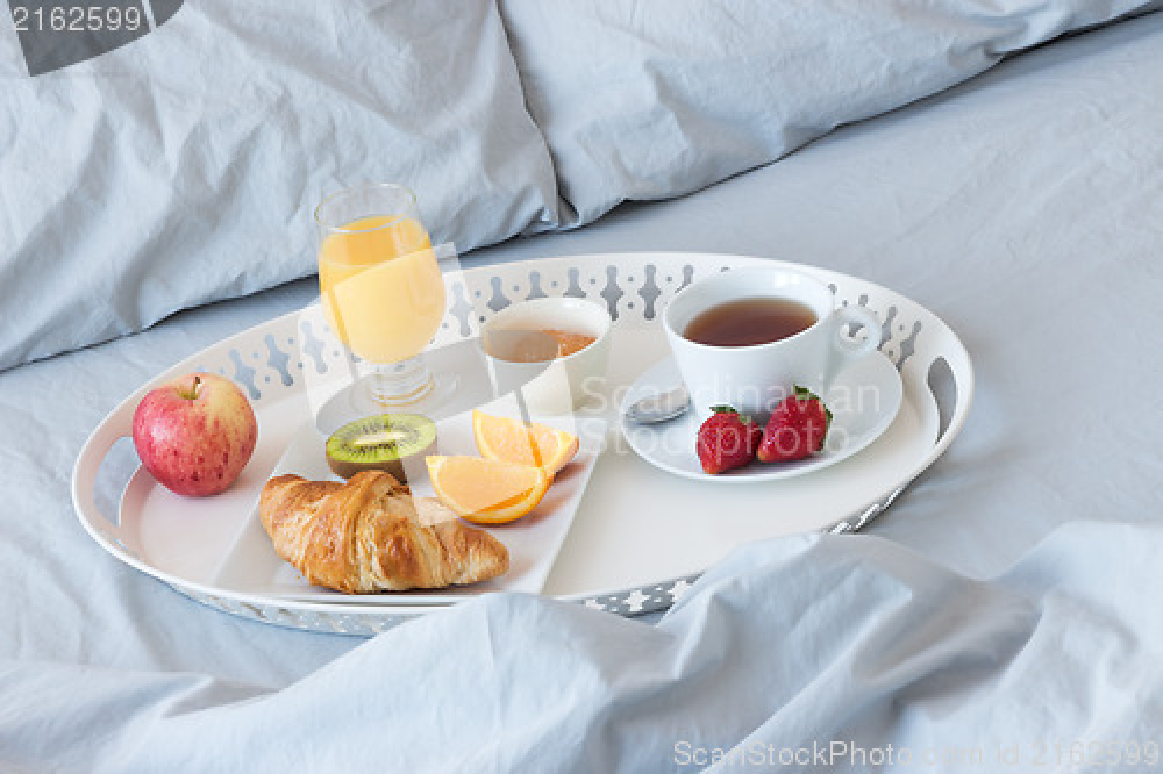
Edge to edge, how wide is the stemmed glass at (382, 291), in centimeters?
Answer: 7.0 cm
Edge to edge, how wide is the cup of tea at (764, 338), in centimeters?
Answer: 8.1 cm
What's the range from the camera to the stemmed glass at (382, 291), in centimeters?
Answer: 123.2 cm
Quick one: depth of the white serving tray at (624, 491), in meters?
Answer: 1.142 m
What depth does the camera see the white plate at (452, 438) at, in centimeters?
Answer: 119.5 cm
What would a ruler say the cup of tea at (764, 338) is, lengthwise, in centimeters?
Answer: 11.4 cm
